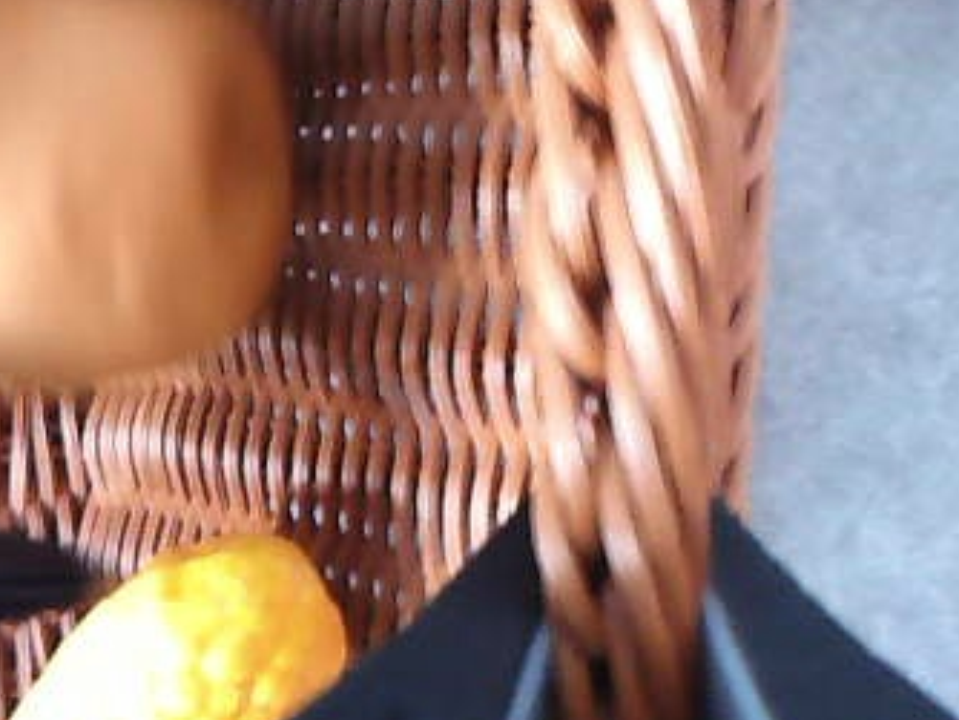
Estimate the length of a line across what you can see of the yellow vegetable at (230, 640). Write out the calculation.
Real size ≈ 3.9 cm
Endpoints: (59, 649), (346, 635)
Size in pixels = √((346 − 59)² + (649 − 635)²) = 287 px
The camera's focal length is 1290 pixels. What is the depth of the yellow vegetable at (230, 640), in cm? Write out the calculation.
Depth = focal length × real size / size in pixels = 1290 × 3.9 / 287 = 17.5 cm
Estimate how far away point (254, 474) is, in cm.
20.7
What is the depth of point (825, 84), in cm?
24.5
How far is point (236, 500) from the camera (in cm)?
20.9
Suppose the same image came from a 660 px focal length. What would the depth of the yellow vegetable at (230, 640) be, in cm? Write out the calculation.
Depth = focal length × real size / size in pixels = 660 × 3.9 / 287 = 9.0 cm
